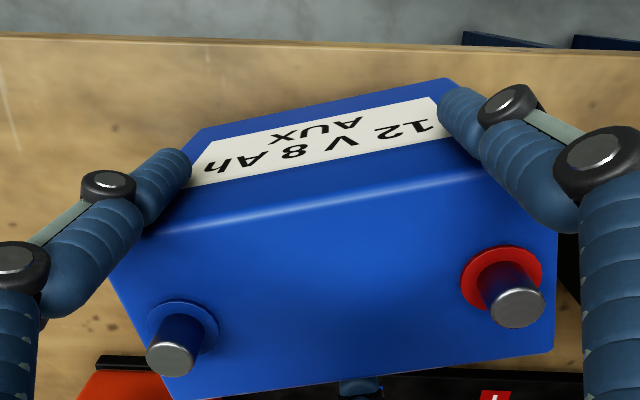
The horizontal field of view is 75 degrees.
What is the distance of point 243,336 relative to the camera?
15.1cm

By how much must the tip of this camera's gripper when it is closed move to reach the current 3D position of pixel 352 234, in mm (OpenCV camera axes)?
(7, 4, -35)

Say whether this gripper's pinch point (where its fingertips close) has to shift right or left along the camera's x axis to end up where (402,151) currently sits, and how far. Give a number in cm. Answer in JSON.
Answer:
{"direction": "right", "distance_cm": 2.6}

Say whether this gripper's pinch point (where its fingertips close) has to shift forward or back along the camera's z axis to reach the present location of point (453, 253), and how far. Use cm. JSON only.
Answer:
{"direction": "back", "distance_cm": 3.3}

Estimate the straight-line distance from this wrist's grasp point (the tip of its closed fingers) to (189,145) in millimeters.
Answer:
94

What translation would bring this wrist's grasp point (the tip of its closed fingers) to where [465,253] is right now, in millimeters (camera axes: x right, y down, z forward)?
(44, 10, -33)

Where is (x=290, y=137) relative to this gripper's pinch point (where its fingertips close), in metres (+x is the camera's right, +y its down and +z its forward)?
(-0.016, -0.035, 0.023)

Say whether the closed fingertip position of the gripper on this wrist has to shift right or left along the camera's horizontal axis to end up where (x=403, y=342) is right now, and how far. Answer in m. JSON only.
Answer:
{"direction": "right", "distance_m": 0.027}

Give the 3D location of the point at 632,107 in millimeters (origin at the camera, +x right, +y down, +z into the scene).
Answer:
(199, -59, 267)

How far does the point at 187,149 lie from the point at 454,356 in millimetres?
154

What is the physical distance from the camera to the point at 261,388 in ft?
0.53

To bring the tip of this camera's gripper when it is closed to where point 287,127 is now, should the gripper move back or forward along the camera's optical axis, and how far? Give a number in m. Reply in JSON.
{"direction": "forward", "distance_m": 0.040}

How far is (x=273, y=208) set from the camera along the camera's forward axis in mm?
130

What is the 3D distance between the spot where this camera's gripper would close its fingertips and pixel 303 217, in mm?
39

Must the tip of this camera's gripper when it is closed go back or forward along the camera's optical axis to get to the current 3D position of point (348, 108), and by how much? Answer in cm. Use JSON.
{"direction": "forward", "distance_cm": 4.9}

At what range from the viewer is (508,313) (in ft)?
0.41

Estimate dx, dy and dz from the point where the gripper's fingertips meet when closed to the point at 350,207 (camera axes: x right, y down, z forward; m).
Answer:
(0.007, -0.004, -0.040)

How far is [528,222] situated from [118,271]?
0.13 metres

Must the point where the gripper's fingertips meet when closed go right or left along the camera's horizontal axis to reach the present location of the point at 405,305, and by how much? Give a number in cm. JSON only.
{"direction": "right", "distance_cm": 2.7}

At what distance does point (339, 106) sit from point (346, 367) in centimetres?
13.1
